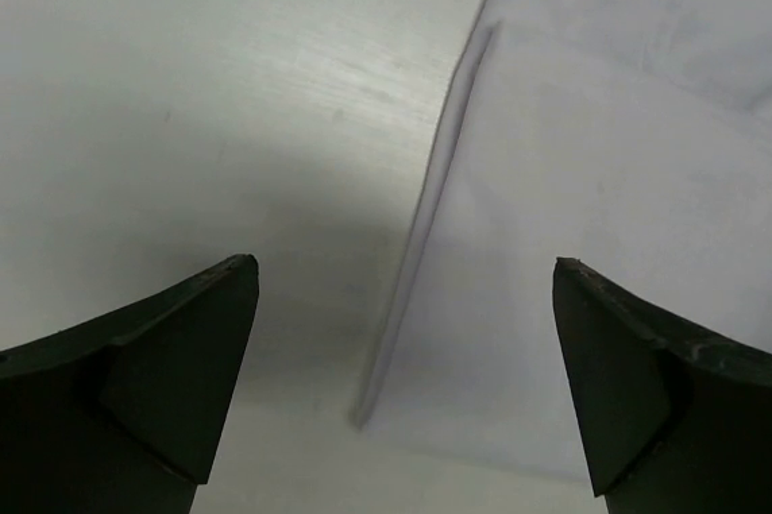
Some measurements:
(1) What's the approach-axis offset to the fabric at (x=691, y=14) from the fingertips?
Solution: Approximately 15.3 cm
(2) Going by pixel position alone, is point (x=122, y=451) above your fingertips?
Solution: No
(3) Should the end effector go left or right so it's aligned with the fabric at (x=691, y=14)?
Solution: Right
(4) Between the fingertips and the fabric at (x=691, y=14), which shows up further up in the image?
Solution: The fabric at (x=691, y=14)
